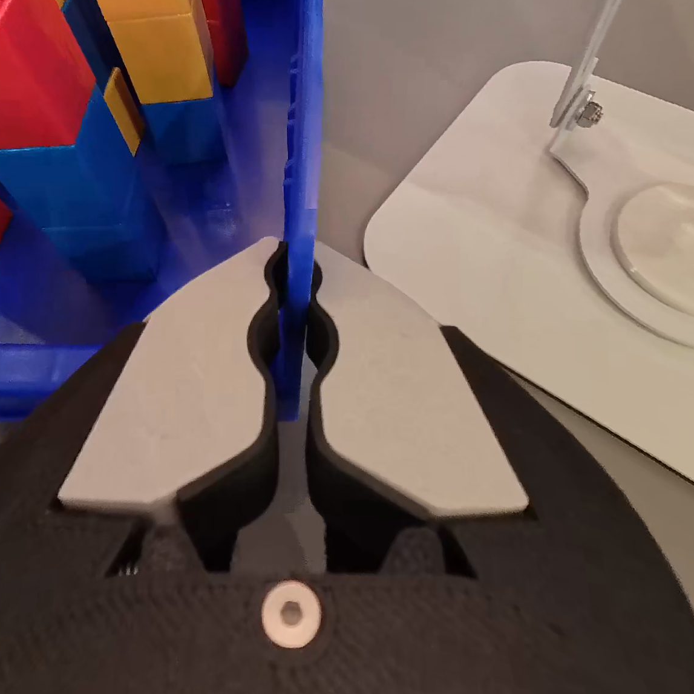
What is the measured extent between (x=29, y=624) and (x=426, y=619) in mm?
40

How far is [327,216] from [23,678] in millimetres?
194

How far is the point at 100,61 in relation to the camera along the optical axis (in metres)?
0.170

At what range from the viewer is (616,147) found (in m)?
0.227

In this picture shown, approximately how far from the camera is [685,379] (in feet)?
0.628

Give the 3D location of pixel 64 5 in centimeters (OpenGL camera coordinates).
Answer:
(-10.2, 12.3, -14.7)

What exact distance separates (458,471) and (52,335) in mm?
173

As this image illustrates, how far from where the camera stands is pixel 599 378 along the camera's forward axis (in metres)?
0.190

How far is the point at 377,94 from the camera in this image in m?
0.247

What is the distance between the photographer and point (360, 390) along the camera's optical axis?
84 millimetres

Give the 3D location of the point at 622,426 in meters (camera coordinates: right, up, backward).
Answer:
(0.091, -0.024, -0.185)

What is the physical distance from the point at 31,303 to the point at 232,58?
0.497ft

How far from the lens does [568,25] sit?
27.0 cm

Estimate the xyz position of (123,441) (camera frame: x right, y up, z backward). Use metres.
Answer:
(-0.034, -0.013, -0.072)

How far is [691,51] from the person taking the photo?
0.262 metres

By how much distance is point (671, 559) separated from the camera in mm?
174
